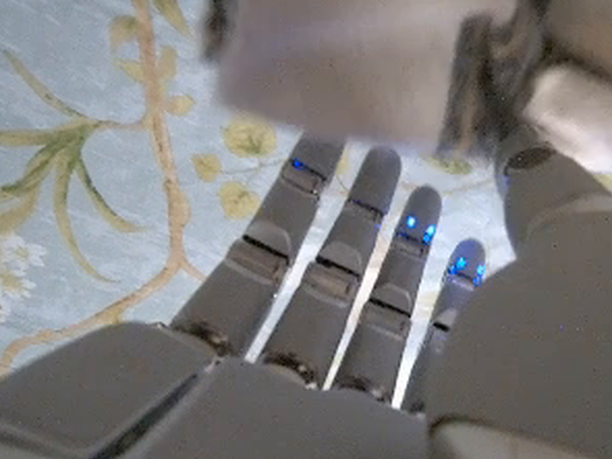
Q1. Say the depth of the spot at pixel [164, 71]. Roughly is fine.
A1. 30cm.

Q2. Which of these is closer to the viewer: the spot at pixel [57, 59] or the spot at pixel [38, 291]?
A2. The spot at pixel [57, 59].

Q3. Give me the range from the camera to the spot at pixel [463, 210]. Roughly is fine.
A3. 32cm.

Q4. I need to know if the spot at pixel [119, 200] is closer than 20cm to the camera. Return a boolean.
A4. False

